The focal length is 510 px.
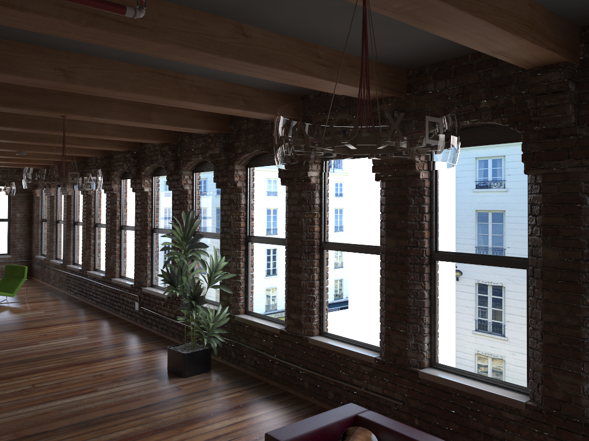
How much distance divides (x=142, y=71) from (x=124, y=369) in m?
4.06

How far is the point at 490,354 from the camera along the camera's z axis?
13.8 ft

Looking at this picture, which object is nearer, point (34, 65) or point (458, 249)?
point (34, 65)

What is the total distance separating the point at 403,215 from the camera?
4684 millimetres

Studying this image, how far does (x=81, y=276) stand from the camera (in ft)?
37.8

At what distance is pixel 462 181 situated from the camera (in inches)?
175

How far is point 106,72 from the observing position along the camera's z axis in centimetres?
434

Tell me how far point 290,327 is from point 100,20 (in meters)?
4.07

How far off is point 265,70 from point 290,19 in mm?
436

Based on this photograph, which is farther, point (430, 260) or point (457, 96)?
point (430, 260)

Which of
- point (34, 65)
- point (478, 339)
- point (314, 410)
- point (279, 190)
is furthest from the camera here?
point (279, 190)

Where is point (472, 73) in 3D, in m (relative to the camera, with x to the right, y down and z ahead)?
(1.45, -1.01, 4.14)

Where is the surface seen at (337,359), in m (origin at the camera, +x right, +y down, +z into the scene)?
(0.45, 1.69, 5.30)

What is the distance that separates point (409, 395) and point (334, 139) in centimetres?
351

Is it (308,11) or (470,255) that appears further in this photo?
(470,255)

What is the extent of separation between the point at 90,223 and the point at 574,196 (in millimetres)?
10145

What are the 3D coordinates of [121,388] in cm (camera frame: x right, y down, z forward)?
(-202, 224, 595)

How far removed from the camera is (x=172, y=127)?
641 cm

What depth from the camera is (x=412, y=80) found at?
459cm

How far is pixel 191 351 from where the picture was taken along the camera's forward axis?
6.46 m

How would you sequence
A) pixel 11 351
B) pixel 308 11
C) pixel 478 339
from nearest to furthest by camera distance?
1. pixel 308 11
2. pixel 478 339
3. pixel 11 351

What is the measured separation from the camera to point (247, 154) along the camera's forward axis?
659 cm

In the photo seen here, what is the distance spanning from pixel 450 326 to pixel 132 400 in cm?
352
